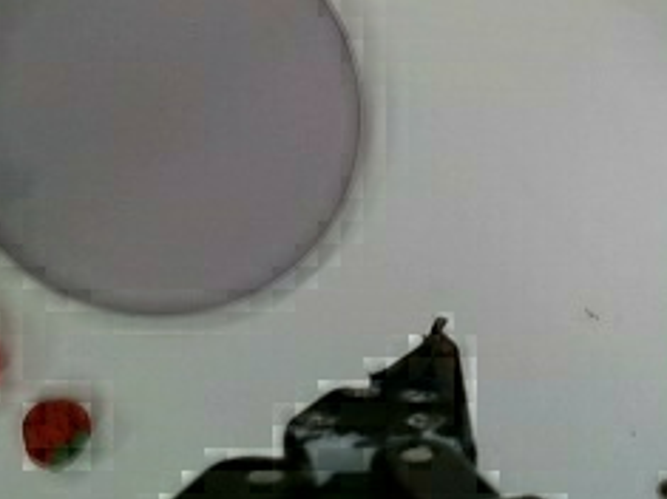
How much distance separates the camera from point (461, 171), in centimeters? 52.9 cm.
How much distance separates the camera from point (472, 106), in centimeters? 52.8 cm.
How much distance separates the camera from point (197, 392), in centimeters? 54.9 cm.
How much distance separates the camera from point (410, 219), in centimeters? 53.3 cm.
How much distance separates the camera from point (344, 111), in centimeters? 52.7 cm.
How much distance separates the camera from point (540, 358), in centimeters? 52.4 cm.
